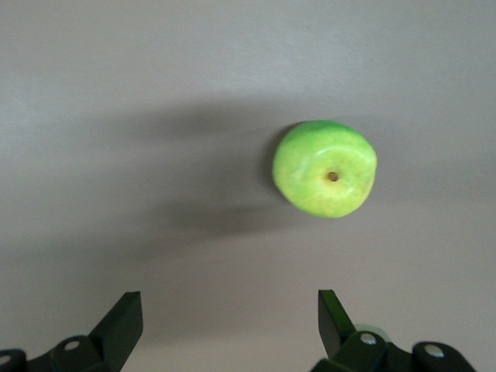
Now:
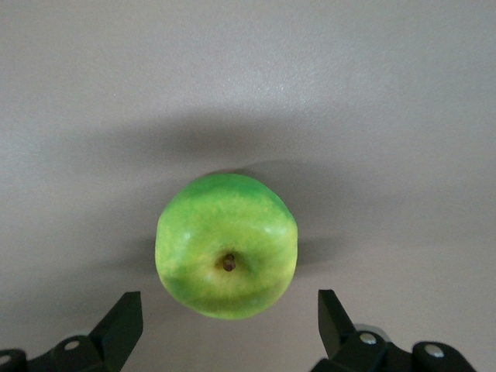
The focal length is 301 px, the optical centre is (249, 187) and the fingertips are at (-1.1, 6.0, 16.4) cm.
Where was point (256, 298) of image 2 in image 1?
[350, 201]
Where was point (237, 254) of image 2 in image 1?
[340, 171]
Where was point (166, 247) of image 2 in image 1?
[293, 164]
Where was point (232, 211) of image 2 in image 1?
[342, 140]
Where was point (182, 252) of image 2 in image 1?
[307, 166]
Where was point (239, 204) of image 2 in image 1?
[346, 136]
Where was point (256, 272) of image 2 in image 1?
[352, 183]
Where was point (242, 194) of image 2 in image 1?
[346, 130]
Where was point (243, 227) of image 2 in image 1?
[349, 151]
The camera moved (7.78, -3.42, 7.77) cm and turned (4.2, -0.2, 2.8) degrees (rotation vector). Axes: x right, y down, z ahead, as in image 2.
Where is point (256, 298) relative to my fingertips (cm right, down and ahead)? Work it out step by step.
Match in image 1: (350, 201)
Lens distortion: small
Without the rotation = (350, 201) rotated by (-4.2, 0.2, -2.8) degrees = (353, 218)
Shift in x = 353 - 256 = 97 px
Pixels from centre = 353 - 249 = 104 px
Depth = (focal length · move right - pixels from centre · move ahead) / shift = (301 · 7.78 - 104 · 7.77) / 97 = (2341.78 - 808.08) / 97 = 1533.7 / 97 = 15.8 cm
Right of the camera = (x - centre x) · depth / focal length = (256 - 249) · 15.8 / 301 = 0.4 cm
Down from the camera = (y - centre y) · depth / focal length = (298 - 187) · 15.8 / 301 = 5.8 cm
Offset = (right, down, depth) - fingertips = (0.4, 5.8, 15.8) - (-1.1, 6.0, 16.4) = (1.5, -0.2, -0.6) cm
Between the fingers? yes
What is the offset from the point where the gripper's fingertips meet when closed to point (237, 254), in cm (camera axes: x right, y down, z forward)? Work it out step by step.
Match in image 1: (340, 171)
Lens distortion: small
Without the rotation = (340, 171) rotated by (-4.2, 0.2, -2.8) degrees = (341, 189)
Shift in x = 341 - 237 = 104 px
Pixels from centre = 341 - 249 = 92 px
Depth = (focal length · move right - pixels from centre · move ahead) / shift = (301 · 7.78 - 92 · 7.77) / 104 = (2341.78 - 714.84) / 104 = 1626.94 / 104 = 15.6 cm
Right of the camera = (x - centre x) · depth / focal length = (237 - 249) · 15.6 / 301 = -0.6 cm
Down from the camera = (y - centre y) · depth / focal length = (254 - 187) · 15.6 / 301 = 3.5 cm
Offset = (right, down, depth) - fingertips = (-0.6, 3.5, 15.6) - (-1.1, 6.0, 16.4) = (0.5, -2.5, -0.8) cm
Between the fingers? no
